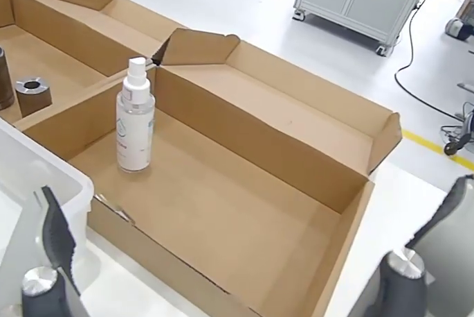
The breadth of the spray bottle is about 1.5 inches.
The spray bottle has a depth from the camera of 13.3 inches.
